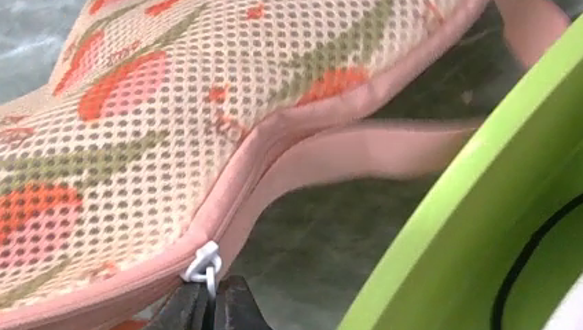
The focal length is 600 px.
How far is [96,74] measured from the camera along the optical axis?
175mm

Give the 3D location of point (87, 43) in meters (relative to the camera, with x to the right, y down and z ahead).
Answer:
(-0.071, -0.042, 0.205)

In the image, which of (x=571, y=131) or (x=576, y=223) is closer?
(x=571, y=131)

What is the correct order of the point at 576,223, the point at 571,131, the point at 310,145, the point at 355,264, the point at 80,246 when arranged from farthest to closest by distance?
the point at 355,264 → the point at 576,223 → the point at 571,131 → the point at 310,145 → the point at 80,246

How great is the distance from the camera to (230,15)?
6.76 inches

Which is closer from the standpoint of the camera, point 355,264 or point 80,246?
point 80,246

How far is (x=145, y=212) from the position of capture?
0.137m

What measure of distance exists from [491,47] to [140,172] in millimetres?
166

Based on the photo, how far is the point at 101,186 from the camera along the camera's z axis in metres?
0.141

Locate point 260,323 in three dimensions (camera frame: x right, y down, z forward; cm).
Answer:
(-0.6, 2.8, 10.3)

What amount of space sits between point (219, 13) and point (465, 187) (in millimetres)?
84

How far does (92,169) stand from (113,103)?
0.019 m

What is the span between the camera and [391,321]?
0.550 ft

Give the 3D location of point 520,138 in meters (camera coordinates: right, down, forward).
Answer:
(0.061, -0.007, 0.167)

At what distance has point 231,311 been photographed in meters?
0.109

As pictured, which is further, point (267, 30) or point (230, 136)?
point (267, 30)

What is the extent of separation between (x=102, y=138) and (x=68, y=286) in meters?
0.039

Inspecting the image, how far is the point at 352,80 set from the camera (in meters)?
0.159

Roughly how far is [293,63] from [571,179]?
0.118 m

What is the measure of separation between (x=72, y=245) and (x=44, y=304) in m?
0.017

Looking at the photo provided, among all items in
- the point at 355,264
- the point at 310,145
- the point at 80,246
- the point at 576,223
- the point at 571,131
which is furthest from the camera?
the point at 355,264

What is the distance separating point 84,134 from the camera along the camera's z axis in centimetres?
14.7

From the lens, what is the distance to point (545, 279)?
215 millimetres
